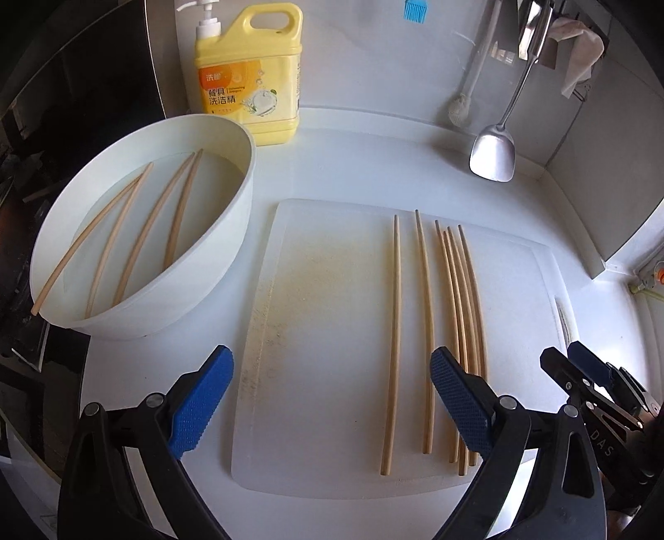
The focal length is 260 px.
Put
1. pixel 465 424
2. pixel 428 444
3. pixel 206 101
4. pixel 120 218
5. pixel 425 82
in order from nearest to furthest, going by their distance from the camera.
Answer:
1. pixel 465 424
2. pixel 428 444
3. pixel 120 218
4. pixel 206 101
5. pixel 425 82

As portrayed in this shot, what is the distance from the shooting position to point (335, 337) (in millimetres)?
195

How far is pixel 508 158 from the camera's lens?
0.319 meters

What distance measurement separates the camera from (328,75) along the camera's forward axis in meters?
0.304

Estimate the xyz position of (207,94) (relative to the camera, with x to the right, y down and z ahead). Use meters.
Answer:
(-0.164, -0.241, 0.242)

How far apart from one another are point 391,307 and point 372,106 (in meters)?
0.340

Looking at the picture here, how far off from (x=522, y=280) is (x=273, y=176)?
1.096 ft

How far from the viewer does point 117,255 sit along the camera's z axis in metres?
0.196

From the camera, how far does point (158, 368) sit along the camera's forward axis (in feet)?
0.570

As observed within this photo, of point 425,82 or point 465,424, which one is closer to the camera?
point 465,424

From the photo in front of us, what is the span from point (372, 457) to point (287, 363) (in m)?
0.096

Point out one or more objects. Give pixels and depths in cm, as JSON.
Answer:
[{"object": "yellow dish soap bottle", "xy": [248, 79], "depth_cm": 23.4}, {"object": "white cutting board", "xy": [315, 332], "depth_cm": 19.5}]

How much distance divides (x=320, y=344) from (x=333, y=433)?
0.228ft

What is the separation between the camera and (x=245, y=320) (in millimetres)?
204

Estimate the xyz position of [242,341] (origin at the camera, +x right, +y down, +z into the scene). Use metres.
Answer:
(-0.073, 0.052, 0.195)

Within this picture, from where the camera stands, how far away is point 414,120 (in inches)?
14.15

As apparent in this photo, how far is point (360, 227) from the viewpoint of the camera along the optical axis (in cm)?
25.3

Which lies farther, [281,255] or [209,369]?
[281,255]
